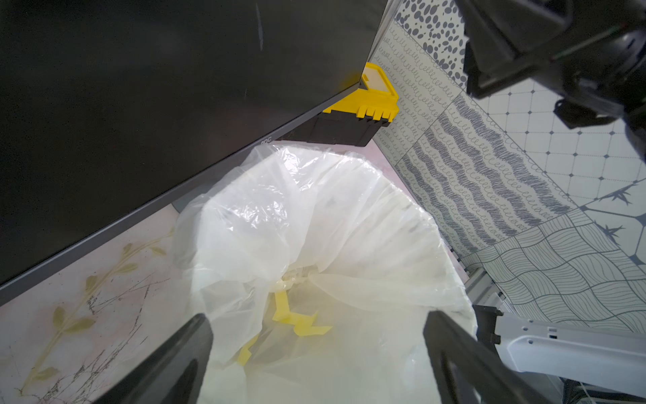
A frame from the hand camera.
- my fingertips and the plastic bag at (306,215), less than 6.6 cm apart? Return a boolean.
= false
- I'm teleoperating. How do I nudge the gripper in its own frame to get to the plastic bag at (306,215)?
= 1.3 cm to the left, 2.9 cm down and 13.2 cm forward
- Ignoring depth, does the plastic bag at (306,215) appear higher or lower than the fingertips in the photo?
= higher
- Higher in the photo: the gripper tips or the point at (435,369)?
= the gripper tips
